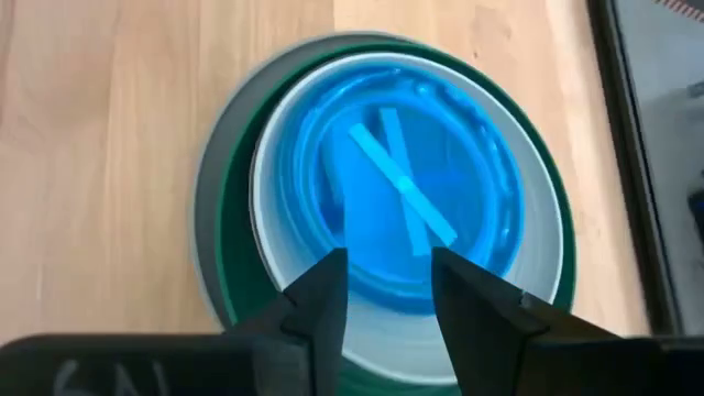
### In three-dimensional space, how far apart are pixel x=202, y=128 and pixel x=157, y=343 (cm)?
It comes to 20.4 cm.

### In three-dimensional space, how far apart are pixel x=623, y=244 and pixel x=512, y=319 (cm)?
It comes to 36.2 cm.

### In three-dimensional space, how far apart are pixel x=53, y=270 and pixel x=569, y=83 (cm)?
It comes to 43.4 cm.

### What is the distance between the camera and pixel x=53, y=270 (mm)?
Roughly 177 mm.

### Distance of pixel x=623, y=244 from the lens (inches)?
About 13.4 in from the camera.

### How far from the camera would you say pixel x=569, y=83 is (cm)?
Roughly 35.4 cm.

